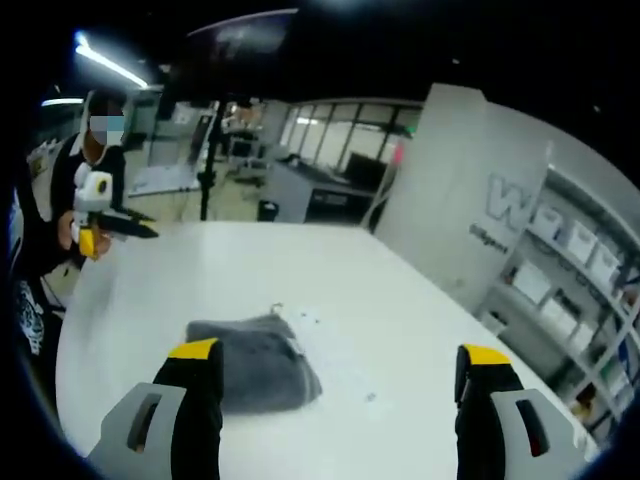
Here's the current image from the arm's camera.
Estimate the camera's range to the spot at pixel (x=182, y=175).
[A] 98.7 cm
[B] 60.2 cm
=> [B] 60.2 cm
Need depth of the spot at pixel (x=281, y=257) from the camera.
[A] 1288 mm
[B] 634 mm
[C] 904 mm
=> [B] 634 mm
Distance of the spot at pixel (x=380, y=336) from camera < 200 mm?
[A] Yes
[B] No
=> [B] No
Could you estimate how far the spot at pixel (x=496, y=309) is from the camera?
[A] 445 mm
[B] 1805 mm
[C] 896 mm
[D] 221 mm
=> [B] 1805 mm
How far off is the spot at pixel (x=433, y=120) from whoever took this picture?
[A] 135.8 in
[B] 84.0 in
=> [B] 84.0 in
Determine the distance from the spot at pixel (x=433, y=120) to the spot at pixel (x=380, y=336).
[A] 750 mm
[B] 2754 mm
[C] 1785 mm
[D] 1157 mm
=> [B] 2754 mm
